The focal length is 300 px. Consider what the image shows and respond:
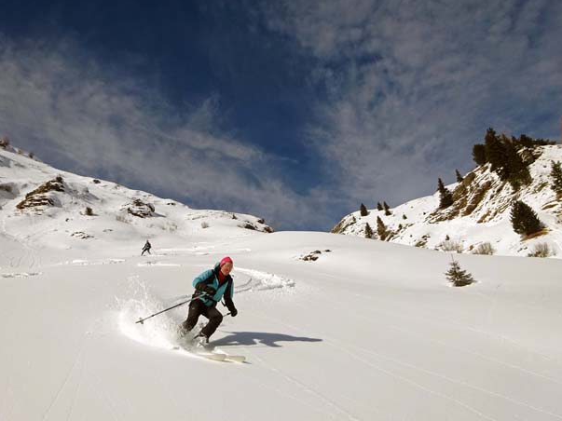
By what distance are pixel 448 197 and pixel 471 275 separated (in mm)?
63917

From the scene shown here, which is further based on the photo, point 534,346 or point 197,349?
point 534,346

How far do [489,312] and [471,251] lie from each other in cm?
3066

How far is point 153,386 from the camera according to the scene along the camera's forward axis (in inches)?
126

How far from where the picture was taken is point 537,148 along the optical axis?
52.6 metres

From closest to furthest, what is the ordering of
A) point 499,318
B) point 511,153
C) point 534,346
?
point 534,346 → point 499,318 → point 511,153

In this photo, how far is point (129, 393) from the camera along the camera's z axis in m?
2.98

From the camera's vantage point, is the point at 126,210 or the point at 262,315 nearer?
the point at 262,315

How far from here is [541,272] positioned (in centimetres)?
1319

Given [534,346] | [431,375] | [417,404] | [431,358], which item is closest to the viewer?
[417,404]

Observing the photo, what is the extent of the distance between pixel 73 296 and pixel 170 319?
3.43 metres

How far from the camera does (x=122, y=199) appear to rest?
63.4 metres

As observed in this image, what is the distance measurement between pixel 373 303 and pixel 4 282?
38.8 ft

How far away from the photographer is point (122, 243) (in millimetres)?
38931

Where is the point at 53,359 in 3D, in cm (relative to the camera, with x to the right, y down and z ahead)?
(-291, 190, 364)

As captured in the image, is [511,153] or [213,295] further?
[511,153]

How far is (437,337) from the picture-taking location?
6.94 metres

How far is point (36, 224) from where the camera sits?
37.6m

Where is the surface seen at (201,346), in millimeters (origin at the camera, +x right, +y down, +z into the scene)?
(-1478, 2503, 5414)

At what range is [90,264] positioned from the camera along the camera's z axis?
703 inches

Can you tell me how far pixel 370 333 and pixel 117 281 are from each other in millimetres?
9205

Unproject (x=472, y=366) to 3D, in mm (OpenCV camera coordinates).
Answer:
(3225, 2658, 5262)

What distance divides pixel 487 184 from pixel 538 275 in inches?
2148
